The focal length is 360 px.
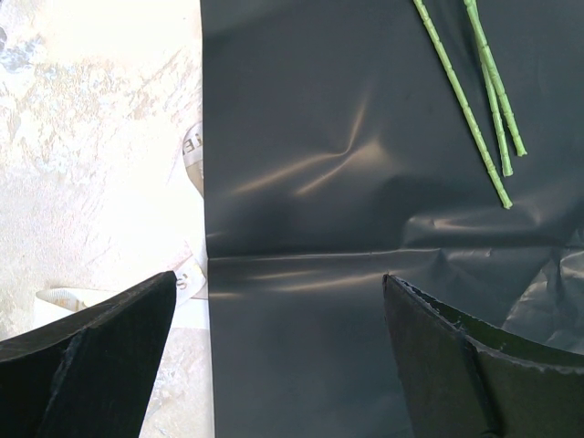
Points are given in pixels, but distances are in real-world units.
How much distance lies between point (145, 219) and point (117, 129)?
2.75 inches

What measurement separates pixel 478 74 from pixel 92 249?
1.074 feet

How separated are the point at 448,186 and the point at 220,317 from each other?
8.33 inches

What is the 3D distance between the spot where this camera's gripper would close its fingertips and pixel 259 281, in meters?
0.140

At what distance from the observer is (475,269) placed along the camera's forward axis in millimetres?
298

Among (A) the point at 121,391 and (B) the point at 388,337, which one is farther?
(B) the point at 388,337

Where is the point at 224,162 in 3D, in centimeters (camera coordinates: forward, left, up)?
(26.8, 5.6, 4.5)

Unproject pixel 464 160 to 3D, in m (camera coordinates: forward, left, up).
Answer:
(0.282, -0.133, 0.049)

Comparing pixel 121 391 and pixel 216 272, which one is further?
pixel 216 272

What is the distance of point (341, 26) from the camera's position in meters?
0.261

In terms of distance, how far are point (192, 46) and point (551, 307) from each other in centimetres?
36.4

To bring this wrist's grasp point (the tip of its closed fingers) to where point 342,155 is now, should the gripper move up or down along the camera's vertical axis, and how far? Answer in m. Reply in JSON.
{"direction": "up", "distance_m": 0.076}

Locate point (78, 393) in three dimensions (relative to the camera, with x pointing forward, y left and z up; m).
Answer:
(0.081, 0.051, -0.040)

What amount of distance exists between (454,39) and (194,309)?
0.291 meters

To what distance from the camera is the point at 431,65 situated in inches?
10.59

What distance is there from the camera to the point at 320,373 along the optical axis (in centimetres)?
30.1

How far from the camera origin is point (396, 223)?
28.6 cm

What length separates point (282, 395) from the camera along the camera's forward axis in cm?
30.2

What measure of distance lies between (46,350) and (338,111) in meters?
0.241

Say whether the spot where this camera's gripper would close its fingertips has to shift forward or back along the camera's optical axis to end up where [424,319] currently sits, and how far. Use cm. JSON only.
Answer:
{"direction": "back", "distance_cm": 4.7}

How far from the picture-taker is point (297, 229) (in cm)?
28.0

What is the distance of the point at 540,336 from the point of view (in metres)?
0.311

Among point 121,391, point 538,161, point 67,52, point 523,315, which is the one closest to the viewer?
point 121,391

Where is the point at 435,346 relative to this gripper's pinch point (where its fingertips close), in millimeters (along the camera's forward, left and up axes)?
(-54, -45, -9)

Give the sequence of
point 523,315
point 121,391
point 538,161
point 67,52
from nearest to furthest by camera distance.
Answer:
point 121,391
point 67,52
point 538,161
point 523,315

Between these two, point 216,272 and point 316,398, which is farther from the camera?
point 316,398

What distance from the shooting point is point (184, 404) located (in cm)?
29.8
